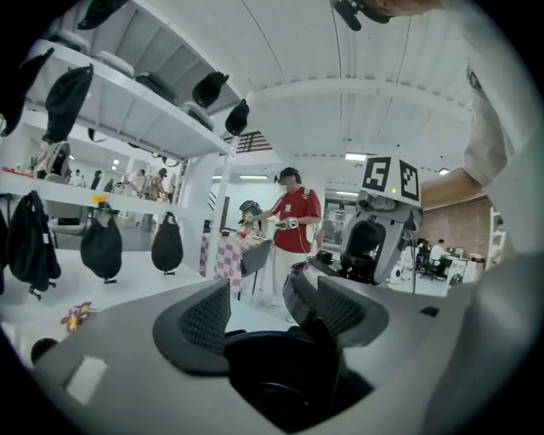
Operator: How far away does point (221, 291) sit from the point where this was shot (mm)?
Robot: 76 mm.
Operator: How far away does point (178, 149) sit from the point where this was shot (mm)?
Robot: 754 mm.
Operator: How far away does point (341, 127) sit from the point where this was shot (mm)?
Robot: 1921 mm.
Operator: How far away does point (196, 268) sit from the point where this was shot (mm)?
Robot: 1117 mm.
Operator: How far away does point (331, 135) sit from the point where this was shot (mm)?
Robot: 2239 mm.
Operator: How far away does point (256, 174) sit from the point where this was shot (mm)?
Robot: 4659 mm.
